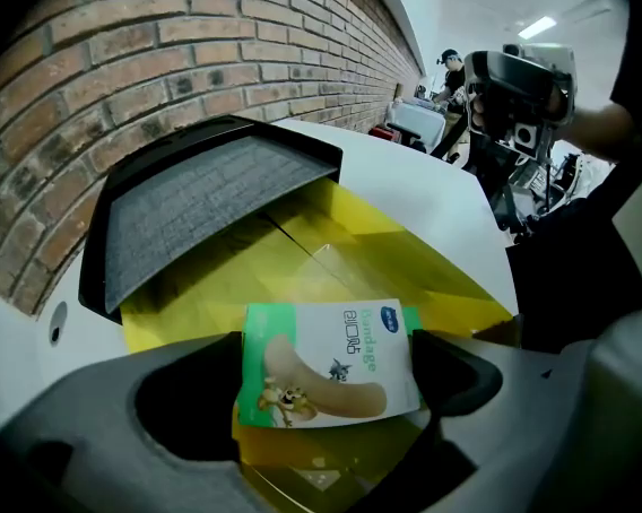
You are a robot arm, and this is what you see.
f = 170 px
From the camera, how far is the spot at 349,248?
16.0 centimeters
Does the point at 233,276 sit beyond the 20 centimeters mark from the camera? Reply YES or NO.
NO
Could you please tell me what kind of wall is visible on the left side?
A brick-patterned wall
Which one is deeper in the image, the point at 449,218 or the point at 340,271?
the point at 449,218
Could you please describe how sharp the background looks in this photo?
The background looks rather soft and blurry, with little fine detail.
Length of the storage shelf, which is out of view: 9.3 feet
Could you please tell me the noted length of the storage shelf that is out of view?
The storage shelf's length is given as 9.3 feet.
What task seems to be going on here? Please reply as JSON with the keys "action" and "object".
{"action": "holding or handling with a gripper", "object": "bandage box"}
Find the real distance, not the image one, between the point at 449,218 and the spot at 349,248.
17.7 centimeters
